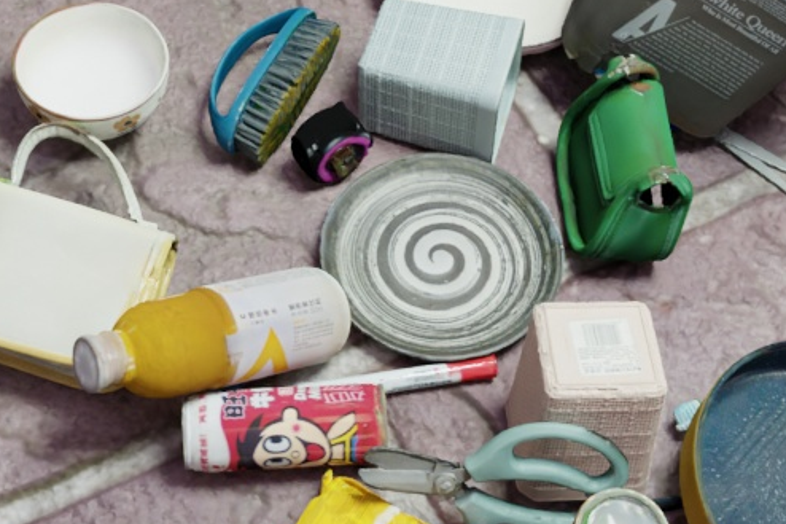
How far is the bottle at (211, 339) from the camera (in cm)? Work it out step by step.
Opposite edges: (74, 367), (349, 306)
True size across the line of sight ≈ 18.5 cm
Apparent size = √((349 − 74)² + (367 − 306)²) = 282 px
Focal length ≈ 1460 px
Depth = focal length × true size ÷ apparent size = 1460 × 18.5 ÷ 282 = 95.8 cm
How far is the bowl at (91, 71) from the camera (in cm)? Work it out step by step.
Opposite edges: (11, 70), (170, 70)
True size across the line of sight ≈ 11.9 cm
Apparent size = 170 − 11 = 159 px
Depth = focal length × true size ÷ apparent size = 1460 × 11.9 ÷ 159 = 109.3 cm
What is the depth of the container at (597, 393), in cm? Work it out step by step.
Opposite edges: (576, 301), (576, 499)
True size across the line of sight ≈ 13.0 cm
Apparent size = 499 − 301 = 198 px
Depth = focal length × true size ÷ apparent size = 1460 × 13.0 ÷ 198 = 95.9 cm
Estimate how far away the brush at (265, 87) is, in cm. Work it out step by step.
Opposite edges: (305, 8), (224, 151)
True size across the line of sight ≈ 12.7 cm
Apparent size = √((305 − 224)² + (151 − 8)²) = 164 px
Depth = focal length × true size ÷ apparent size = 1460 × 12.7 ÷ 164 = 113.1 cm
